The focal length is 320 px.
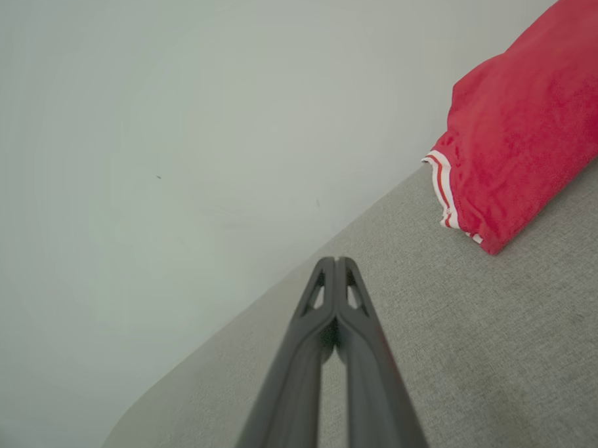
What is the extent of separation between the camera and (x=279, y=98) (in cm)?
41.1

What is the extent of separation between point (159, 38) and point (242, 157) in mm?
163

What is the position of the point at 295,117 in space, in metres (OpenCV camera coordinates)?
(-0.005, -0.138, 0.421)

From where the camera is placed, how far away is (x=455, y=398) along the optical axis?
0.17 metres

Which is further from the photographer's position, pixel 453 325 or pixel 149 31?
pixel 149 31

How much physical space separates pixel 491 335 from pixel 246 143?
349mm

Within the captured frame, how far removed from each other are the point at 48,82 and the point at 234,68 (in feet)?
0.72

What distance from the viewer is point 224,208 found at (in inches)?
18.13

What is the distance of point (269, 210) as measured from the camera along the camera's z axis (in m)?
0.46

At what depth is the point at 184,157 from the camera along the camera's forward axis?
0.43 metres

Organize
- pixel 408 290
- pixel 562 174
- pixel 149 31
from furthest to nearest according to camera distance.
pixel 149 31, pixel 408 290, pixel 562 174

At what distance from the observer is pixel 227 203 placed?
1.495 feet

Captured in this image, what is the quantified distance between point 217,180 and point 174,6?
205mm

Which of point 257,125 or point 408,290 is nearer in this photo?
point 408,290

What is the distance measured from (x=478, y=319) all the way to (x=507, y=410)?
5.6cm

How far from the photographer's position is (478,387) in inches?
6.55

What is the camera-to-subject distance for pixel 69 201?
44.7cm

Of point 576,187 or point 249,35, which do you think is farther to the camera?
point 249,35

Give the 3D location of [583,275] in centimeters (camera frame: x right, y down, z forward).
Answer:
(16.0, 2.9, 16.1)

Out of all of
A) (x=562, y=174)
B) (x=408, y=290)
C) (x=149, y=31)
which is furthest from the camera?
(x=149, y=31)

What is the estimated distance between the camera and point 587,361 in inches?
5.33

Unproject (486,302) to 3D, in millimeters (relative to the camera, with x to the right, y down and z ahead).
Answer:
(121, 52, 196)

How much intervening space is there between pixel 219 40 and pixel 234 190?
0.597ft
